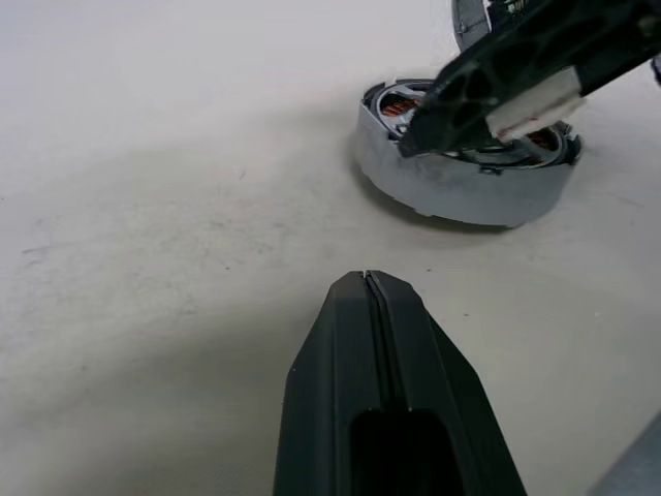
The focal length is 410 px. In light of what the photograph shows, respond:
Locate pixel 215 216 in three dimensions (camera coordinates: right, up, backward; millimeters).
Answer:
(-43, 13, -158)

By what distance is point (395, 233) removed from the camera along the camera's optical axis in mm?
154

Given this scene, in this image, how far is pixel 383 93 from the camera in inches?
6.94

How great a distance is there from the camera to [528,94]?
0.386 feet

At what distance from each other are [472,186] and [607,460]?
8.9 centimetres

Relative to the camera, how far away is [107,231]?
150 millimetres

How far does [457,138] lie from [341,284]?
2.76 inches

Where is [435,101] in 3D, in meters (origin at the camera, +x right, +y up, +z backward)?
(0.033, 0.046, -0.127)

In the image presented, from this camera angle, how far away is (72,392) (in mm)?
106

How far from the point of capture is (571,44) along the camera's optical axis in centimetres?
10.7

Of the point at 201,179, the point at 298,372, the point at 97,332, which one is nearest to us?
the point at 298,372

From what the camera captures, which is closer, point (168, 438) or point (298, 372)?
point (298, 372)

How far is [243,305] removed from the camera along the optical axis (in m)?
0.128

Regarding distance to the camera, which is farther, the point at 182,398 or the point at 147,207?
the point at 147,207

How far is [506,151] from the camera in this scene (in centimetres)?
14.9

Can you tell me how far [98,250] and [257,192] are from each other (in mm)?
62

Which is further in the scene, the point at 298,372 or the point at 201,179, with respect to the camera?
the point at 201,179

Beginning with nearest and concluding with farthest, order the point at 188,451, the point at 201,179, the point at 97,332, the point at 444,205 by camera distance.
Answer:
the point at 188,451
the point at 97,332
the point at 444,205
the point at 201,179

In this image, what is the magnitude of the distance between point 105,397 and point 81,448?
13mm

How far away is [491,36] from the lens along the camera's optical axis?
0.373 ft

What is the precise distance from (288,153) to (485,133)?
9.3 cm

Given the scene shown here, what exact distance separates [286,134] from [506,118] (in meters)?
0.110

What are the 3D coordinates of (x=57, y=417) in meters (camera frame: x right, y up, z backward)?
(-0.068, -0.042, -0.102)
